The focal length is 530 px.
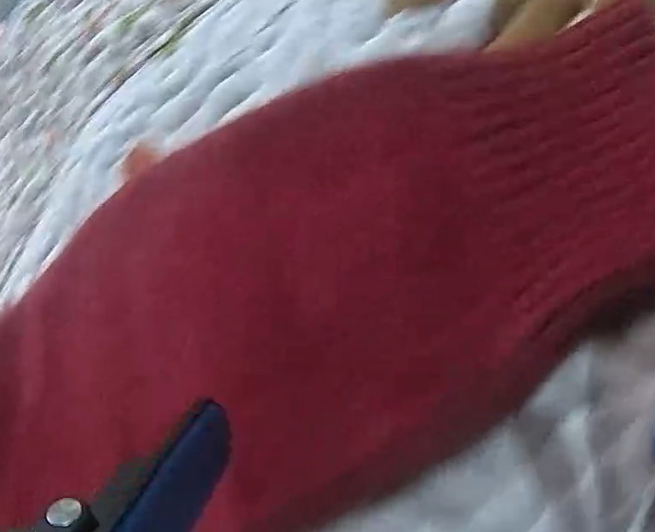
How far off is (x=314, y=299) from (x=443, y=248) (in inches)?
1.48

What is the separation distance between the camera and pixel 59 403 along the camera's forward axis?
19.7 cm

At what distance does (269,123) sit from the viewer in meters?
0.157

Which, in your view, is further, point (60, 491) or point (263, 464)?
point (60, 491)

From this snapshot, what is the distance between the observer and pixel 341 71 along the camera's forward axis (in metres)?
0.151

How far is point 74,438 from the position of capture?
190 mm

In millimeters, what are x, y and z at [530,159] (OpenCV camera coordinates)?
(50, -27, 122)

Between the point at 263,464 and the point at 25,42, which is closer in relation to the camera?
the point at 263,464

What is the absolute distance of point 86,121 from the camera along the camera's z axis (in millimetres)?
224

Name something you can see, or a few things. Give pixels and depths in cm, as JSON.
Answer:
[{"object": "sleeve cuff", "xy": [616, 145], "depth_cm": 11.2}]

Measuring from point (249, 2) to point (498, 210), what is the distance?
13.0 centimetres

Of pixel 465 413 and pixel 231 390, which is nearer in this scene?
pixel 465 413

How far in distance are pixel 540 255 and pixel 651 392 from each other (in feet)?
0.140

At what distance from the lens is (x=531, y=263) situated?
118 mm

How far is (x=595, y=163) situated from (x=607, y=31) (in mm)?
39

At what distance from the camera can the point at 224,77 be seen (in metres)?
0.180

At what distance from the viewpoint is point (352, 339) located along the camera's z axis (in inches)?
5.36

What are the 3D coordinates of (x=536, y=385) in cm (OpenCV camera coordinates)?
(4.8, 2.8, 11.4)
